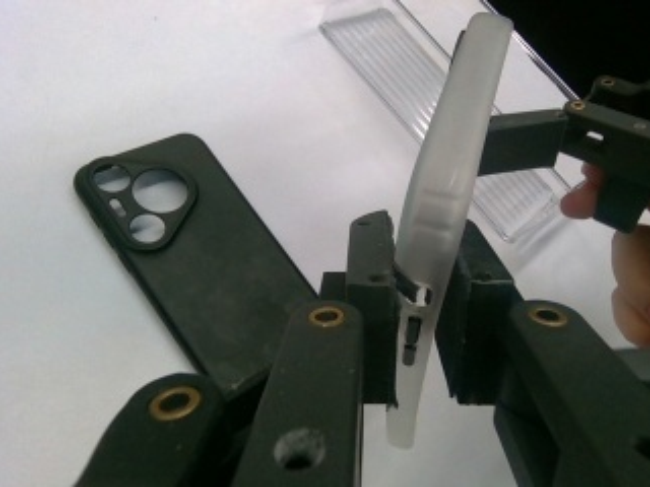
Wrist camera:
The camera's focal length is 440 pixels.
Which has the larger depth value, pixel column 336, row 222 or the black case at column 196, row 264? -> pixel column 336, row 222
Is pixel column 299, row 370 further away from the camera than pixel column 53, row 220? -> no
distance camera pixel column 484, row 31 -> 0.096 metres
Along the viewing direction, how far away is pixel column 480, row 364? -> 0.081 metres
Which lies at the greater depth: pixel column 608, row 360 or pixel column 133, row 224? -> pixel column 133, row 224
how far pixel column 484, row 31 from the black case at column 196, row 264 -> 0.192 metres
